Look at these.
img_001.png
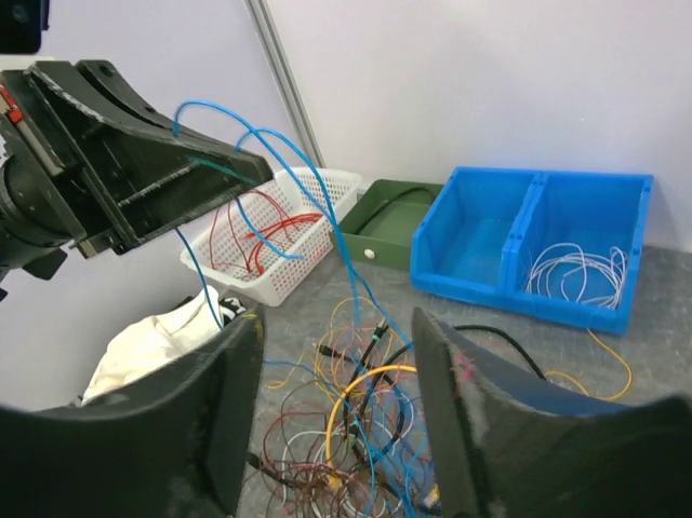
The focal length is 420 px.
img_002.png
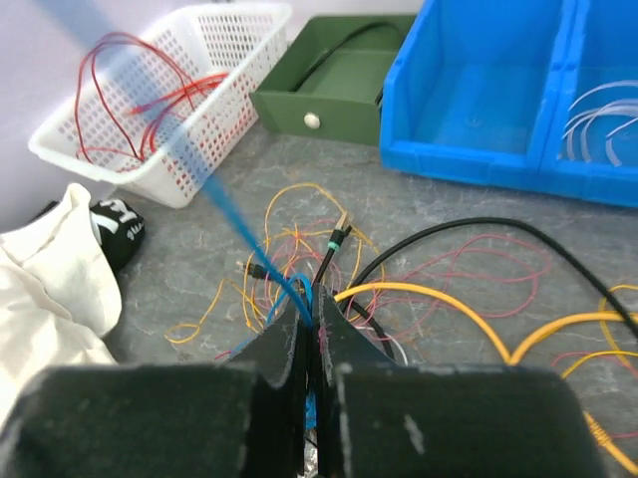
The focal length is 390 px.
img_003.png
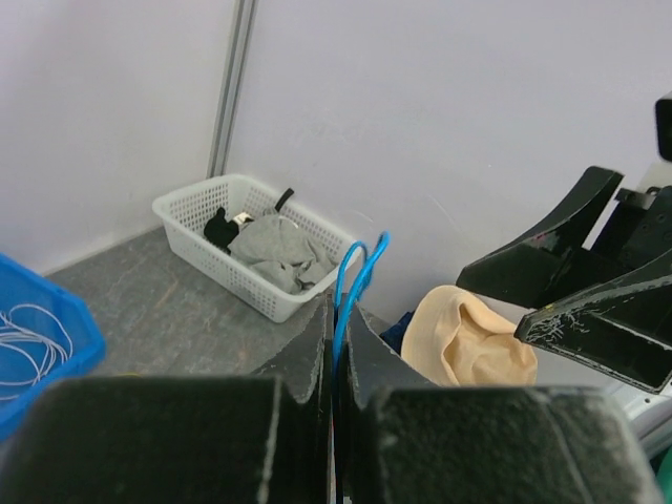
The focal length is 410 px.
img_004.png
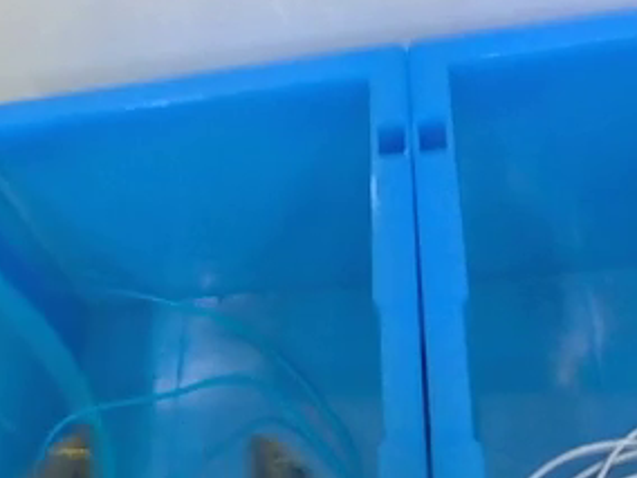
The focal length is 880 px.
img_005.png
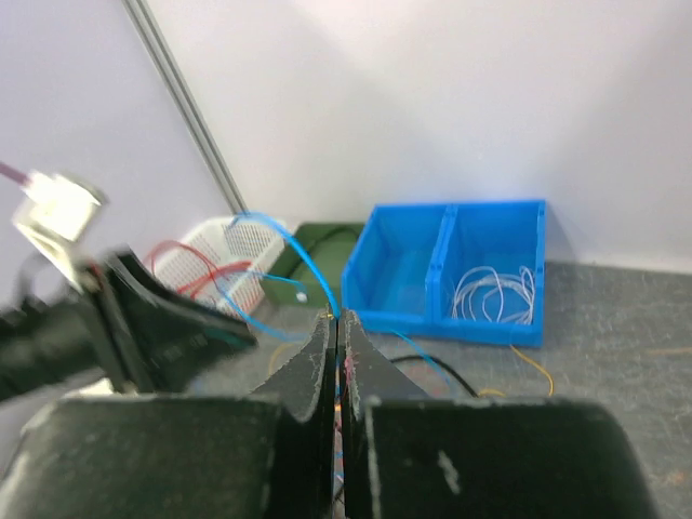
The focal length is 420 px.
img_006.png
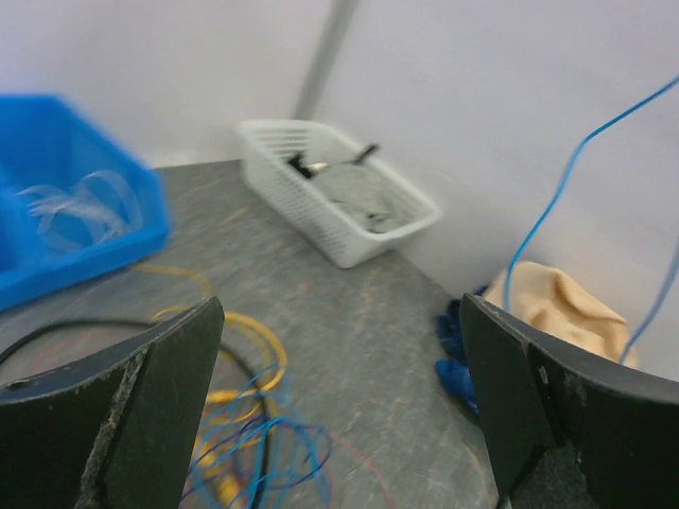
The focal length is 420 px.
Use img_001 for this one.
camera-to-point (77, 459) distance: 5 centimetres
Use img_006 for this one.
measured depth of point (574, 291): 60 centimetres
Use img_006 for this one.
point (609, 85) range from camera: 60 centimetres
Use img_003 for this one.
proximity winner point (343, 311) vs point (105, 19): point (343, 311)
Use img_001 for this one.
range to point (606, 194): 66 centimetres
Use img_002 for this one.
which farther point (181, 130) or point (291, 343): point (181, 130)
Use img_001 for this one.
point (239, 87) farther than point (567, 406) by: 82 centimetres
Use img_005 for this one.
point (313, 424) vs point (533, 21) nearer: point (313, 424)
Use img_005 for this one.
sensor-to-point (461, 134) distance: 69 centimetres
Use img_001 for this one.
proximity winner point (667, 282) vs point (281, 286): point (667, 282)
